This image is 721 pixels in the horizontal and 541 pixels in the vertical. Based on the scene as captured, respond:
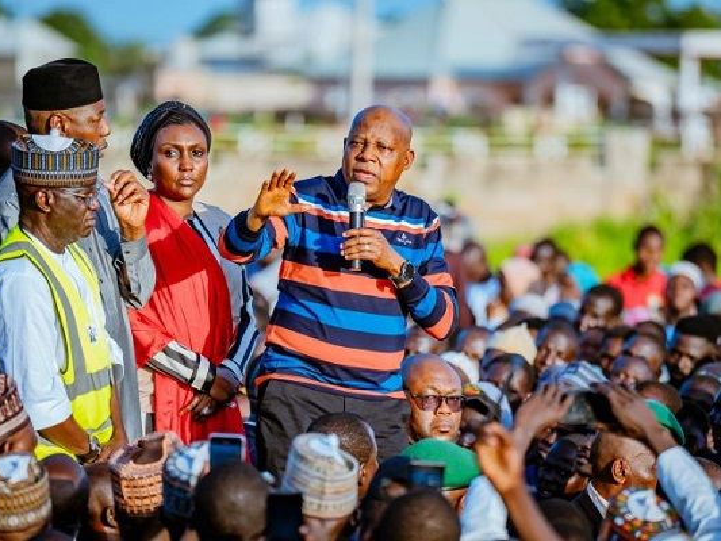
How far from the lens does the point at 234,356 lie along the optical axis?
6.00m

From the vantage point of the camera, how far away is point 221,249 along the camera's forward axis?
17.4 ft

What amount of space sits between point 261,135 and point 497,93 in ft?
65.1

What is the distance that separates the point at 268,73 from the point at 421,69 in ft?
33.5

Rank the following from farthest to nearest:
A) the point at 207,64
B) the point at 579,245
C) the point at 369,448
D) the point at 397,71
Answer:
the point at 207,64 > the point at 397,71 > the point at 579,245 > the point at 369,448

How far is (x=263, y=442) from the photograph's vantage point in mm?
5533

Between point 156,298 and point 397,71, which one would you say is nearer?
point 156,298

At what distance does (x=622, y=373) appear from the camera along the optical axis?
25.7ft

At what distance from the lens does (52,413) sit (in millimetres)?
4963

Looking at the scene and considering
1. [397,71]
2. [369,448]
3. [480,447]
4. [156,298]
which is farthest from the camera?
[397,71]

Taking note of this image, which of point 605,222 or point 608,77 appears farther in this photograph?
point 608,77

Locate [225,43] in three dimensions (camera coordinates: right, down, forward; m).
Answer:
(-5.52, -9.25, 62.66)

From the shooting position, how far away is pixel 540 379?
7.89 m

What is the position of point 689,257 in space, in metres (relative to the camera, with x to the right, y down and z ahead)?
(2.81, -0.11, 13.10)

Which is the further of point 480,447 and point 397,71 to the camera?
point 397,71

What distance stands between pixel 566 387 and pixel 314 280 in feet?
4.02

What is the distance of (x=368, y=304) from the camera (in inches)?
215

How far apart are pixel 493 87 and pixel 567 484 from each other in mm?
37700

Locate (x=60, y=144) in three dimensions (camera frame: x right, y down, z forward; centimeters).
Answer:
(-99, -42, 506)

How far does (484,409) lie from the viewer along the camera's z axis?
6864 mm

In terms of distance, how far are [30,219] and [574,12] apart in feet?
218

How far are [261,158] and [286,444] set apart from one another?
19.0 metres

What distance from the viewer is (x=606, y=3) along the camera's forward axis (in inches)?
2623
